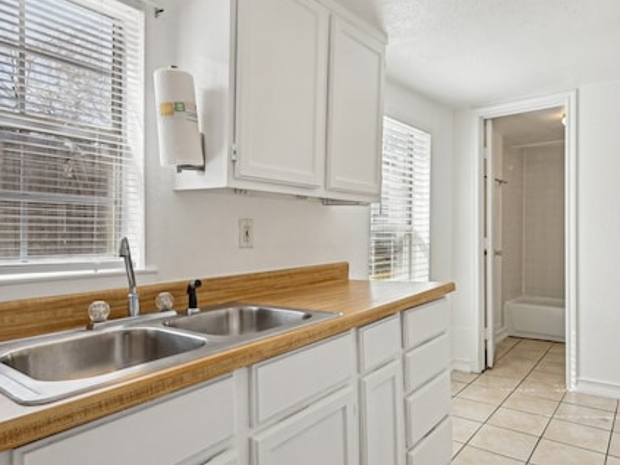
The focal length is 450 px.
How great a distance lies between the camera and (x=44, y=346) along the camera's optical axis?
4.05 feet

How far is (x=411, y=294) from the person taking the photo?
1853mm

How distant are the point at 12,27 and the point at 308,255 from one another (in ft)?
4.88

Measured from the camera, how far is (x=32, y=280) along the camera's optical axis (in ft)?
4.54

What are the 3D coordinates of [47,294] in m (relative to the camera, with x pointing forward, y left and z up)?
(1.41, 0.79, -0.19)

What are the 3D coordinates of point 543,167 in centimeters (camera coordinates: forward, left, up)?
(508, -273, 75)

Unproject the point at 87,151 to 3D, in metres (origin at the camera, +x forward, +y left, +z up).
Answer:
(1.59, 0.76, 0.28)

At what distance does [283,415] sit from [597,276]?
2.80 metres

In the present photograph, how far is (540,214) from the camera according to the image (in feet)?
16.8

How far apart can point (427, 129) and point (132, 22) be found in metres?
2.32

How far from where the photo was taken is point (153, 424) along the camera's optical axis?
0.92 meters

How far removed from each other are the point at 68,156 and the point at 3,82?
10.5 inches

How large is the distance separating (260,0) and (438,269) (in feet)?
8.31

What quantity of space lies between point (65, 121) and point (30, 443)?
3.61 ft

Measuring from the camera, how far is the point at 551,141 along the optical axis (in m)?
4.86

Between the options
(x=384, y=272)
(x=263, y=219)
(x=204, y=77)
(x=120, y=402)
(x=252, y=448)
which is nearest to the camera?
(x=120, y=402)

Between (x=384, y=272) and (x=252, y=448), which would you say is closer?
(x=252, y=448)

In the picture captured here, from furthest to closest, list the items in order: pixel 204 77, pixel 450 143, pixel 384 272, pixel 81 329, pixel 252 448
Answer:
1. pixel 450 143
2. pixel 384 272
3. pixel 204 77
4. pixel 81 329
5. pixel 252 448

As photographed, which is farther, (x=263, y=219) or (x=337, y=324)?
(x=263, y=219)

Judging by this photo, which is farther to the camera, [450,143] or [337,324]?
[450,143]

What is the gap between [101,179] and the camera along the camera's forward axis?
5.33 ft

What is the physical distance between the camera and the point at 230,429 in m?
1.08

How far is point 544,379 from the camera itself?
3414 mm
